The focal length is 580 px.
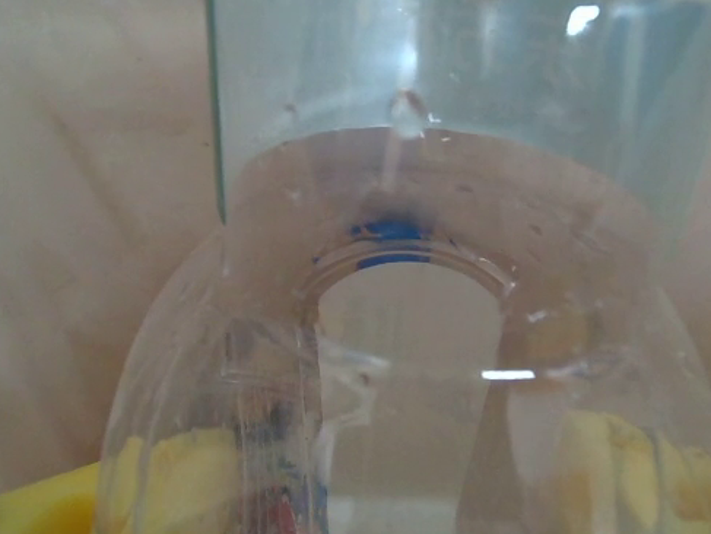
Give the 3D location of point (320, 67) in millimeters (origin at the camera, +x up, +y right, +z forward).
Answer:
(85, -15, 241)

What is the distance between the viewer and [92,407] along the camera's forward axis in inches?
8.25

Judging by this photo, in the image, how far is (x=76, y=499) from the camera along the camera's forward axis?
0.256ft

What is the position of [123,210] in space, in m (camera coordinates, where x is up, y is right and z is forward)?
(0.018, -0.072, 0.181)

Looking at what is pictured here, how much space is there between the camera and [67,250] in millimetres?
178

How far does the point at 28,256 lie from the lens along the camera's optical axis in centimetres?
16.8

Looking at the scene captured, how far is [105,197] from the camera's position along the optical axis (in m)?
0.17

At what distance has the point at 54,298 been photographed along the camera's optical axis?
186mm

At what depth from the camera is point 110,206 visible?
0.18 metres

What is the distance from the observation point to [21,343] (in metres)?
0.18

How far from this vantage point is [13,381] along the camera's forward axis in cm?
18.8
